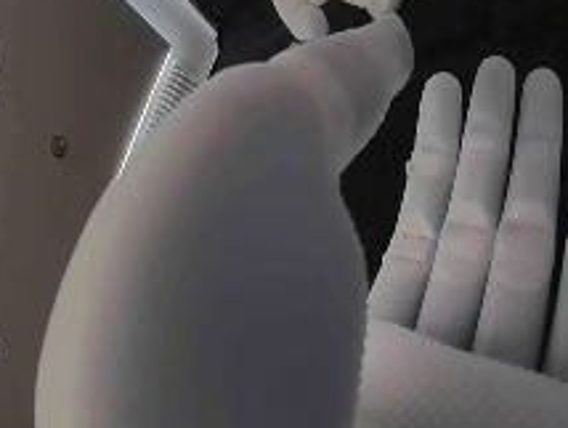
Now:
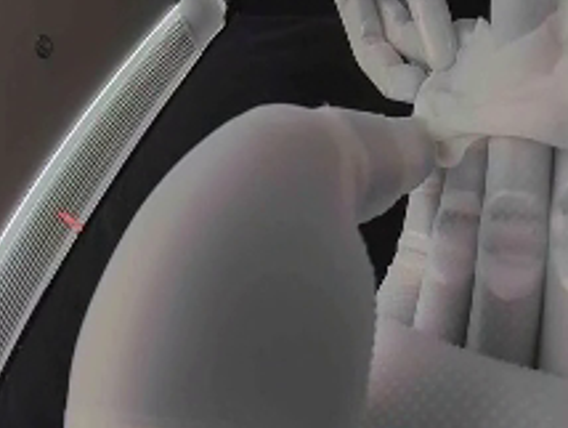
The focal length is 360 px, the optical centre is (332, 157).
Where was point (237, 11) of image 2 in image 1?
[227, 32]
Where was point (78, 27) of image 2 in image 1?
[84, 114]
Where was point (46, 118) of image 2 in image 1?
[78, 209]
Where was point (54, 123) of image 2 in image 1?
[87, 210]
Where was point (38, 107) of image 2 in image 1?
[68, 202]
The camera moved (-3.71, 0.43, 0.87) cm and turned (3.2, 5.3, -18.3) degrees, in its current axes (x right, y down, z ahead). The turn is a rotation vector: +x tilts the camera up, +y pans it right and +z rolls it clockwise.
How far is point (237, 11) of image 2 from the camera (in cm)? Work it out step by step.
In image 1: (227, 32)
Lens distortion: too large to triangulate
Estimated depth: about 160.1 cm
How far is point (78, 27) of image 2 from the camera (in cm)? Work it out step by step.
In image 1: (84, 114)
Lens distortion: too large to triangulate
Estimated depth: about 103.9 cm
